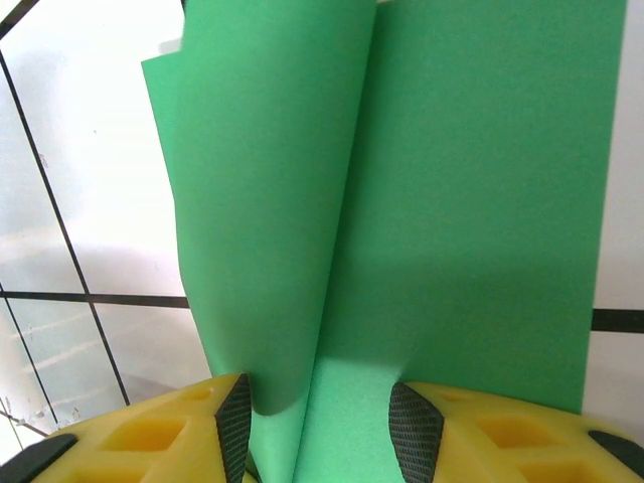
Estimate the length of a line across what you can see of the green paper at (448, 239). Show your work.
Actual span: about 4.1 cm
Endpoints: (339, 228), (595, 256)
Apparent span = sqrt((595 - 339)^2 + (256 - 228)^2) = 258 px
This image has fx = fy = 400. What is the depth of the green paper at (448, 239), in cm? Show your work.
Distance from the camera = focal length * actual span / apparent span = 400 * 4.1 / 258 = 6.4 cm
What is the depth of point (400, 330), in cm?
7.5
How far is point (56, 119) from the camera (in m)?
0.117
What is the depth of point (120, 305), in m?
0.132
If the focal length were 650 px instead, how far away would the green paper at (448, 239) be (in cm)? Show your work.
Distance from the camera = focal length * actual span / apparent span = 650 * 4.1 / 258 = 10.3 cm
